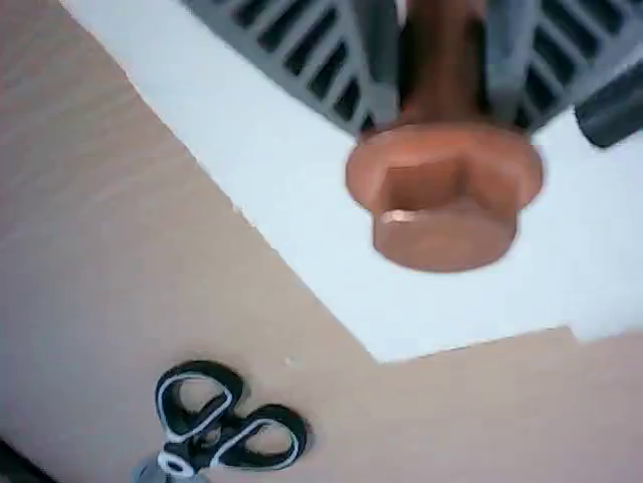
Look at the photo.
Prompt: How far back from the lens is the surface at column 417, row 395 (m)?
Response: about 0.247 m

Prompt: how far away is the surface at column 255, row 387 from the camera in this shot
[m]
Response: about 0.243 m

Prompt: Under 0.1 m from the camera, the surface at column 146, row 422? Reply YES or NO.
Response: NO

